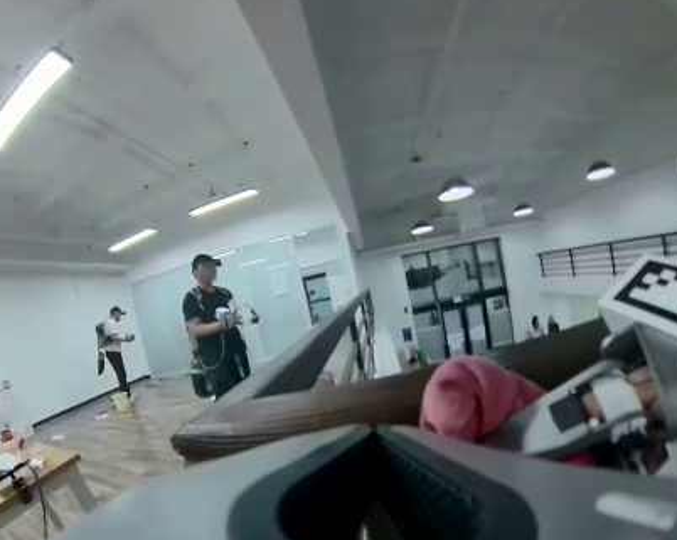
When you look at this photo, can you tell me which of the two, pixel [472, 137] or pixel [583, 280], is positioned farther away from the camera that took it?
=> pixel [583, 280]
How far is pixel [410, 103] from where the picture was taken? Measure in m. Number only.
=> 3.31
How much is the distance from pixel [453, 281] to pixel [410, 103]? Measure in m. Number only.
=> 5.62
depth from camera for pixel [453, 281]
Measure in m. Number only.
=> 7.43
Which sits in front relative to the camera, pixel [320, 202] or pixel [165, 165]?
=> pixel [165, 165]
